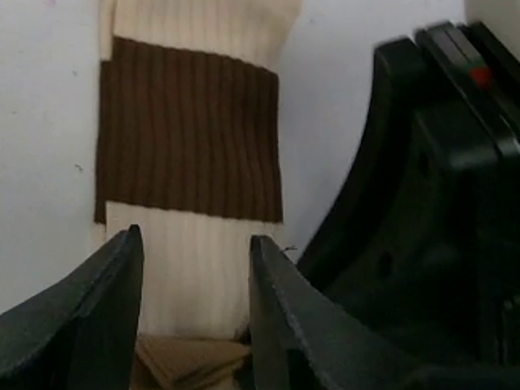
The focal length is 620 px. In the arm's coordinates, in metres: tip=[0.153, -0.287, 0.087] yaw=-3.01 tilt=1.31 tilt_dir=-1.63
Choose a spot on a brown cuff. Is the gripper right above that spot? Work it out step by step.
Brown cuff: pixel (177, 371)
Spot straight below the gripper: (74, 292)
Error right in the picture ≈ 0.033 m
Error up in the picture ≈ -0.025 m
Picture right, in the arm's axes = (cos(yaw), sin(yaw)) = (cos(-3.01), sin(-3.01)) = (-0.991, -0.131)
Picture up, in the arm's axes = (-sin(yaw), cos(yaw)) = (0.131, -0.991)
Move = error right × picture right + error up × picture up = 0.033 × (-0.991, -0.131) + (-0.025) × (0.131, -0.991) = (-0.036, 0.020) m
New position = tip + move = (0.153, -0.287) + (-0.036, 0.020) = (0.117, -0.267) m
Distance to move = √((-0.036)² + 0.020²) = 0.041 m
Lined up (within 0.02 m)? 0.041 ≥ 0.02, so no
